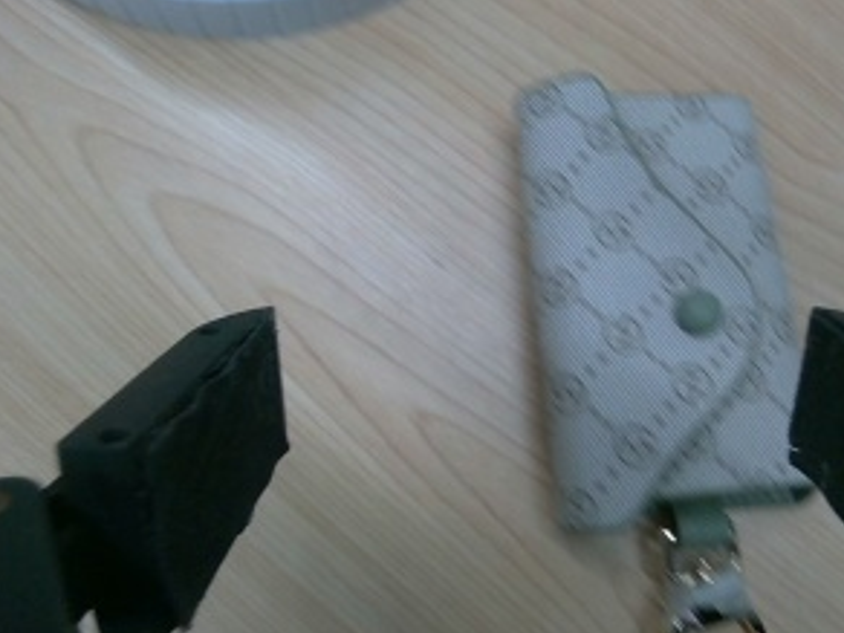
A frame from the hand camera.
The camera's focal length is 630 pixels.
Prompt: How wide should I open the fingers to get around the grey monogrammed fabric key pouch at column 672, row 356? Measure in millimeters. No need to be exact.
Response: about 59 mm

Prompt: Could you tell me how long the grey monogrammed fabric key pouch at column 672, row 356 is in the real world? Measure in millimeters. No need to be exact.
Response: about 96 mm

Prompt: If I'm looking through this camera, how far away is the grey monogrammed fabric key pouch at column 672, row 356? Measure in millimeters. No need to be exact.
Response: about 135 mm

